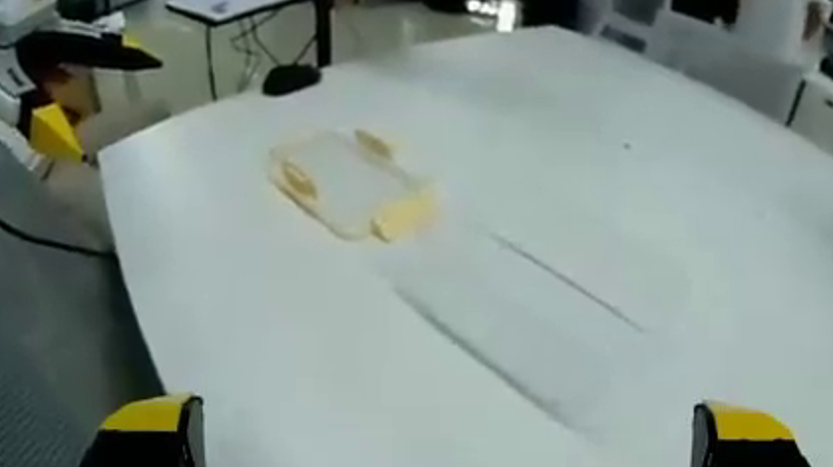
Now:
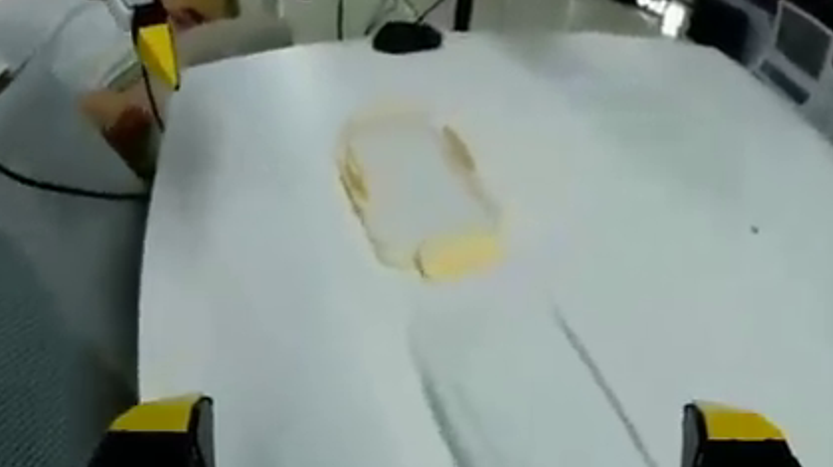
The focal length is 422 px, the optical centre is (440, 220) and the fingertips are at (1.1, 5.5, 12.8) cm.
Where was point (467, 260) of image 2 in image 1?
[414, 220]
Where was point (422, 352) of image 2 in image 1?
[405, 290]
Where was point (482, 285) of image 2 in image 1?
[430, 233]
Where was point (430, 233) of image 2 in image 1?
[376, 208]
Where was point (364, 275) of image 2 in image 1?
[329, 252]
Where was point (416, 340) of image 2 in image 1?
[396, 283]
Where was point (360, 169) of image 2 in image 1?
[305, 175]
